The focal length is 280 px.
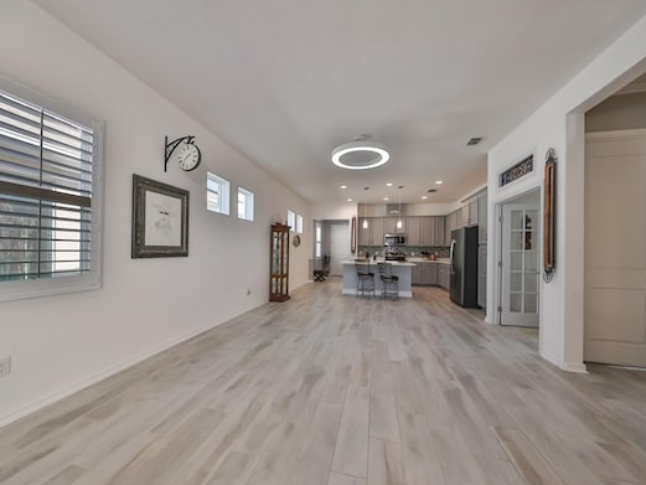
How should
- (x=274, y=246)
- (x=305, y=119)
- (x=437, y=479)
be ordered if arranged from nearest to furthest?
1. (x=437, y=479)
2. (x=305, y=119)
3. (x=274, y=246)

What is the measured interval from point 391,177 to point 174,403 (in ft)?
19.5

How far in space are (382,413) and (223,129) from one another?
3.92 m

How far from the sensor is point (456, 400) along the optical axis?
2201 millimetres

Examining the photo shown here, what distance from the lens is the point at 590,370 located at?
9.36ft

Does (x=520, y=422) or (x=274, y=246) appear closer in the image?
(x=520, y=422)

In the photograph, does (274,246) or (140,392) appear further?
(274,246)

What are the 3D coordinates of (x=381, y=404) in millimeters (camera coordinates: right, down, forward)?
(447, 1256, 2101)

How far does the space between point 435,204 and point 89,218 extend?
9611 mm

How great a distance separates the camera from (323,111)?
3375 millimetres

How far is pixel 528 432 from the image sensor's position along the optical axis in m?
1.82

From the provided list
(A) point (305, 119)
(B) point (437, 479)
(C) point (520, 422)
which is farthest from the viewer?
(A) point (305, 119)

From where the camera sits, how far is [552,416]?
201 cm

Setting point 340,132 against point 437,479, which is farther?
point 340,132

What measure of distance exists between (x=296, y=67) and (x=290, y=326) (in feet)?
11.0

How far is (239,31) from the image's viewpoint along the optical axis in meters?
2.16

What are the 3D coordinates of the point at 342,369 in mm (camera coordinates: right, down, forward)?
(196, 1280, 2750)

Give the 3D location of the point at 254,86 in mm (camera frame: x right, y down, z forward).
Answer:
(-708, -1608, 2866)

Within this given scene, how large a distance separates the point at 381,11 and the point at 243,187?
3674 mm

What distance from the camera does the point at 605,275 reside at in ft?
9.81

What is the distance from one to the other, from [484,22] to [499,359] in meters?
3.19

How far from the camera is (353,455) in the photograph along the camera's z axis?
61.2 inches

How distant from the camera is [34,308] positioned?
6.31ft
